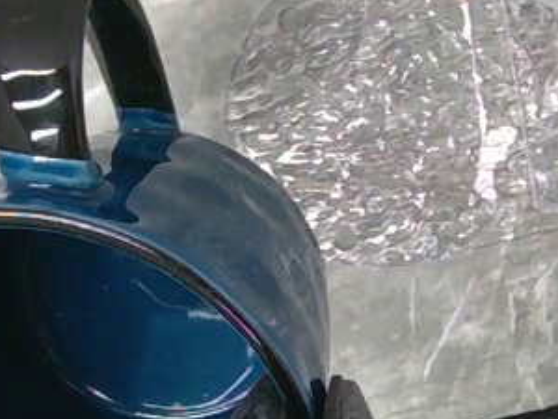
How far into the scene is the spot at pixel column 173, row 6, counting from the camera (mm)? -> around 281 mm
Can you tell me whether the spot at pixel column 80, row 311 or the spot at pixel column 359, row 129 is closer to the camera? -> the spot at pixel column 80, row 311
Please determine whether the spot at pixel column 229, row 220 is closer to the camera than the spot at pixel column 547, row 274. Answer yes or no. -> yes
closer one? the spot at pixel column 12, row 161 / the spot at pixel column 493, row 203 -> the spot at pixel column 12, row 161
